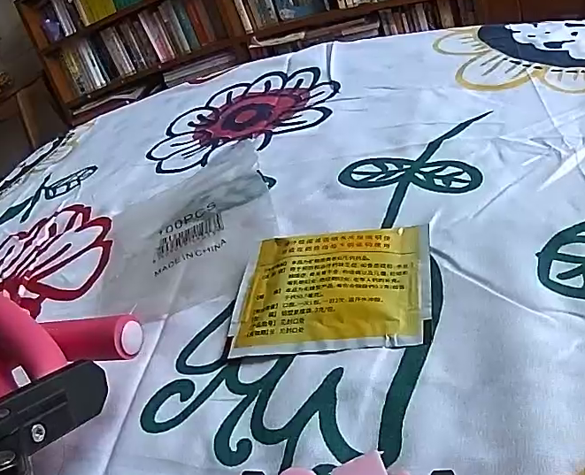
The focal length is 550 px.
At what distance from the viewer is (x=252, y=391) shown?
0.173 metres

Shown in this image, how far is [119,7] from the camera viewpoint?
6.116ft

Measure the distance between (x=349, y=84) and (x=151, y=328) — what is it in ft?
0.766

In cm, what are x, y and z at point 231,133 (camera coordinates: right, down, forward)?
(-4.3, -7.3, 37.5)

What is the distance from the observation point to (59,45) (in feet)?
6.434

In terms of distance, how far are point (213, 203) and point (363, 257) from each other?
0.339ft

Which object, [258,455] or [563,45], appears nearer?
[258,455]

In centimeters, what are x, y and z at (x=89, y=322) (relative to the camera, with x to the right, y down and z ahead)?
(-6.9, 2.6, 17.4)

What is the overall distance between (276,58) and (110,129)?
17.5cm

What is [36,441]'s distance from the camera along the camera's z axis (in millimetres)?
131

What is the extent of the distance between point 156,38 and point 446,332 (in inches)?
78.19

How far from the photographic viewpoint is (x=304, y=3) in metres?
1.706

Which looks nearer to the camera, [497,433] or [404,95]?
[497,433]

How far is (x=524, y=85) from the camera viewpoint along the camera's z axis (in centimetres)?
29.7

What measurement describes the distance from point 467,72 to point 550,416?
0.263m

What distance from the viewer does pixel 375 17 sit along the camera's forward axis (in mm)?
1672

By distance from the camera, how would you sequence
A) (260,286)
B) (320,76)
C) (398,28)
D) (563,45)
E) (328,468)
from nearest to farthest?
(328,468)
(260,286)
(563,45)
(320,76)
(398,28)

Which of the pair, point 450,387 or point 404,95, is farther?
point 404,95

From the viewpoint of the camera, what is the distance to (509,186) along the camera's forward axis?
217mm

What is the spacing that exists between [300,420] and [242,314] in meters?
0.057

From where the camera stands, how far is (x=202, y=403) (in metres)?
0.176

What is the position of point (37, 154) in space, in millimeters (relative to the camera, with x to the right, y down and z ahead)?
(-296, -107, 585)

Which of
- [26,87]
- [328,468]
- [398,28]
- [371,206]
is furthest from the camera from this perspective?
[26,87]
